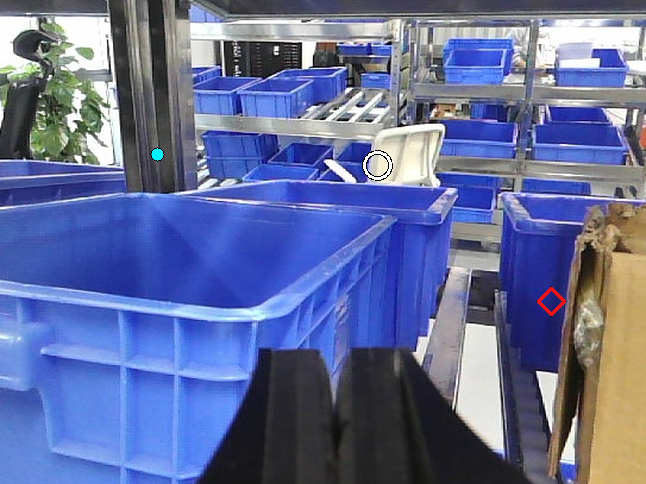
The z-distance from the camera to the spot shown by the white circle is 2.263 metres.
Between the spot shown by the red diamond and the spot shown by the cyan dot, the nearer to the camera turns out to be the spot shown by the red diamond.
